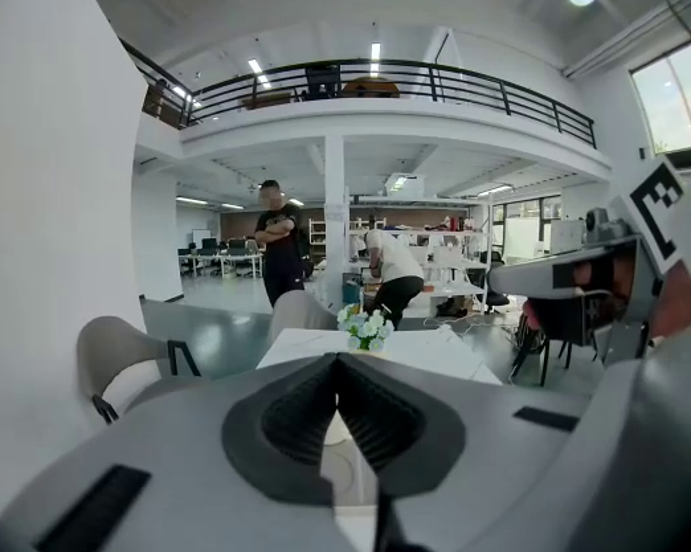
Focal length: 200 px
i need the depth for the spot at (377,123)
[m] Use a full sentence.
The distance from the camera to the spot at (377,123) is 2.05 m.

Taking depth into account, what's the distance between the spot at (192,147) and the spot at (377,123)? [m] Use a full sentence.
Taking depth into account, the spot at (192,147) and the spot at (377,123) are 2.76 m apart.

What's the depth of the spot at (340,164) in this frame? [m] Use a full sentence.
The spot at (340,164) sits 2.18 m from the camera.

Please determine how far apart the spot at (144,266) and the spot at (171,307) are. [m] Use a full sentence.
The straight-line distance between the spot at (144,266) and the spot at (171,307) is 1.01 m.

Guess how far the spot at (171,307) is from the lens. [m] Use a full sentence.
The spot at (171,307) has a depth from the camera of 2.80 m.

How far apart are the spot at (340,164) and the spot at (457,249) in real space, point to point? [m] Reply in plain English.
Straight-line distance, the spot at (340,164) to the spot at (457,249): 1.87 m.

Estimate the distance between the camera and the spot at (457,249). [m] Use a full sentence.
The distance between the lens and the spot at (457,249) is 2.49 m.

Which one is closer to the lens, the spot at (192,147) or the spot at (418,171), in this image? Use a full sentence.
Measured from the camera, the closer of the spot at (192,147) and the spot at (418,171) is the spot at (192,147).

